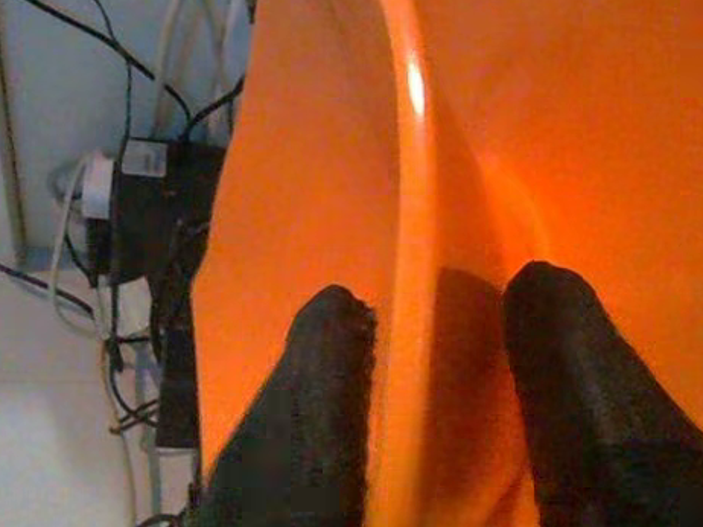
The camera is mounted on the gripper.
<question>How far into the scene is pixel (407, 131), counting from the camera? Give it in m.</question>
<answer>About 0.063 meters from the camera.</answer>
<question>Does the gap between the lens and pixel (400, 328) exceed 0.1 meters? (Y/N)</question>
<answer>N</answer>
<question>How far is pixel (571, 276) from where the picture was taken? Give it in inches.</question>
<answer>About 3.4 inches from the camera.</answer>
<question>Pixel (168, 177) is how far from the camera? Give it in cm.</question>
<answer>Roughly 49.5 centimeters from the viewpoint.</answer>
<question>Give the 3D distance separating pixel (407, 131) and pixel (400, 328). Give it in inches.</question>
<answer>approx 0.8 inches</answer>
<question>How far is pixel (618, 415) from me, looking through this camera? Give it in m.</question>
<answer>Close to 0.063 meters.</answer>
